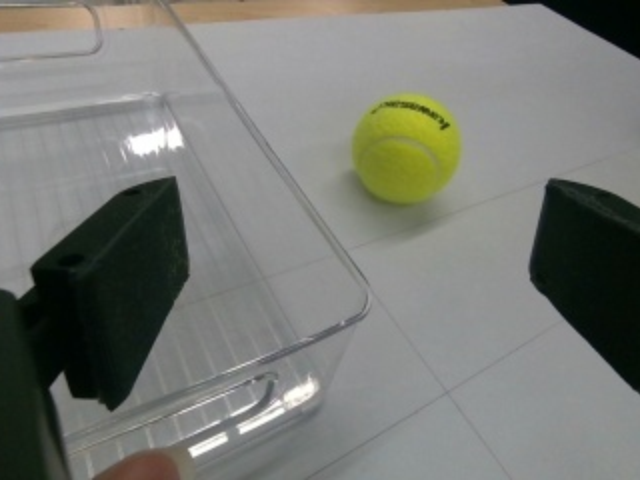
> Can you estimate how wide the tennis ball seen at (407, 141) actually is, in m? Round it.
0.06 m
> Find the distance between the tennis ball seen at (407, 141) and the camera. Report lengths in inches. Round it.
9 in
